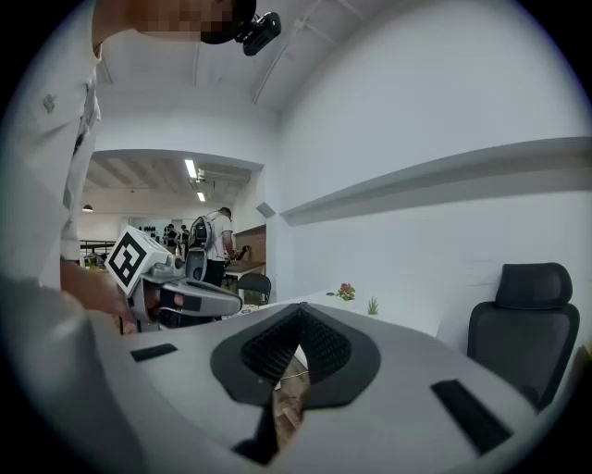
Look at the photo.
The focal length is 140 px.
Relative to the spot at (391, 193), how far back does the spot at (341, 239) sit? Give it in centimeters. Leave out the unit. 32.0
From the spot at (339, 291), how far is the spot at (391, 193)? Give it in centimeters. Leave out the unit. 61.9
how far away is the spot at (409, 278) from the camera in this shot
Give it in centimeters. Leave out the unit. 59.0
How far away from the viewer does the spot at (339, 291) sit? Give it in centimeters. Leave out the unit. 75.1
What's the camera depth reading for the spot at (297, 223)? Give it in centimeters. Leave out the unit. 150.6
